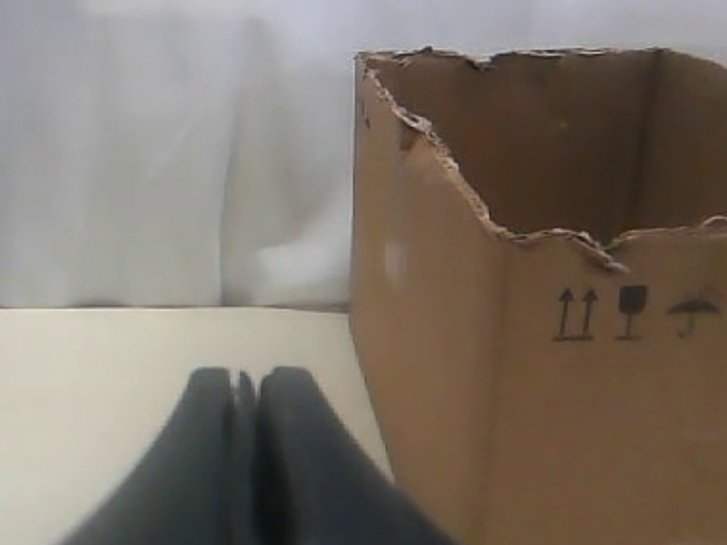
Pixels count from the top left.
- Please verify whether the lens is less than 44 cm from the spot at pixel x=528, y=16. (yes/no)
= No.
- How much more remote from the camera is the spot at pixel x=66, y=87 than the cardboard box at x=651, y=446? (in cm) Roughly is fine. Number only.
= 26
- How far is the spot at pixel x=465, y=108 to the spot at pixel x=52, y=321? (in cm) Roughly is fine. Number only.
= 33
